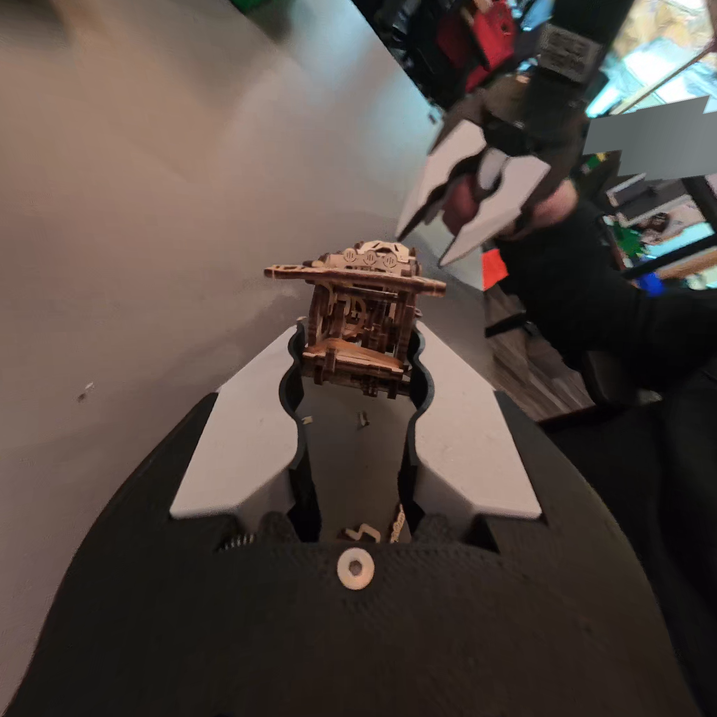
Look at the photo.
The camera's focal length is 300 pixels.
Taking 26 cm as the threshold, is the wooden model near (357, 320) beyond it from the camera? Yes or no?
no
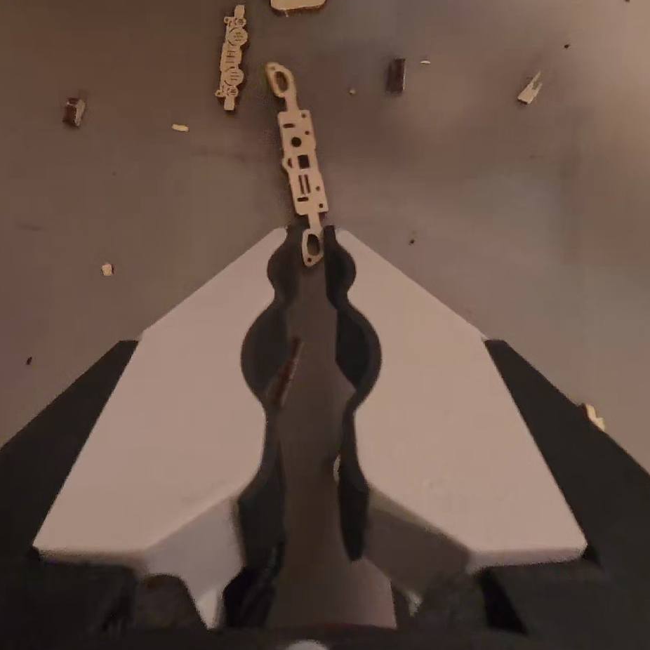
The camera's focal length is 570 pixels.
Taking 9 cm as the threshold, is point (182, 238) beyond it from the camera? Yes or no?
yes
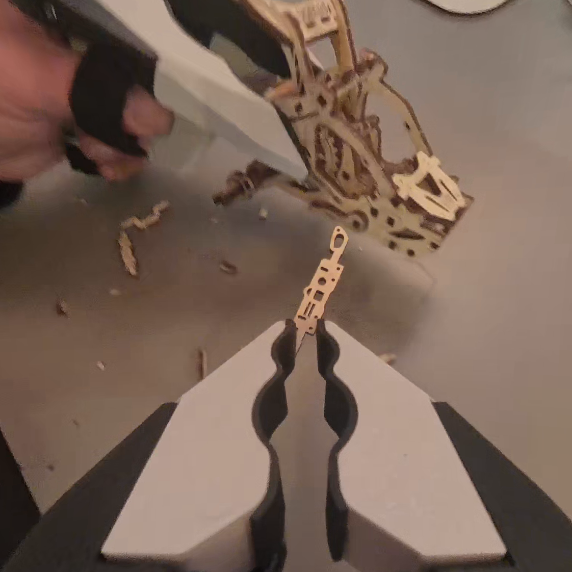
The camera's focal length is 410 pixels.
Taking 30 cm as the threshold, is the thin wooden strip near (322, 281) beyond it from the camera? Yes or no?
no
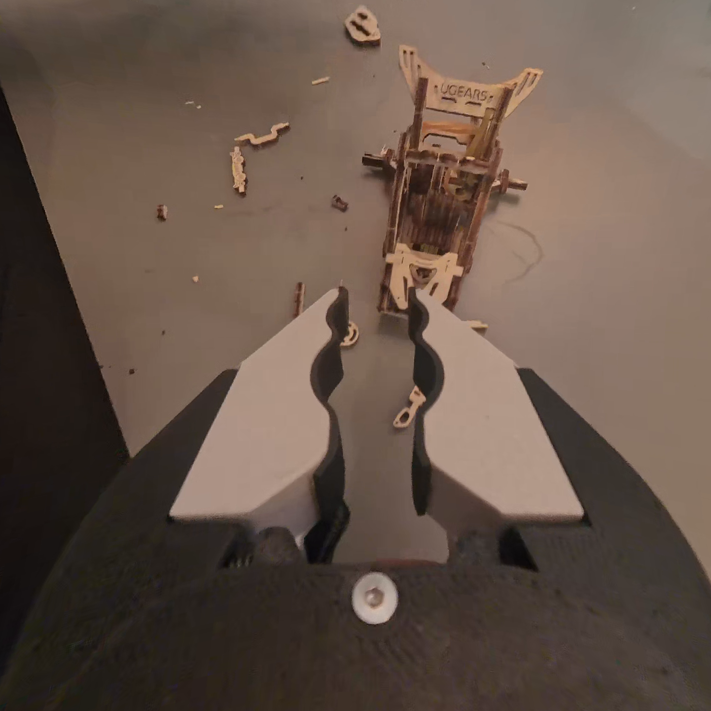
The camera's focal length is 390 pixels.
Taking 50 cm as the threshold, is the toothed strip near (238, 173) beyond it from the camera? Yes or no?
no
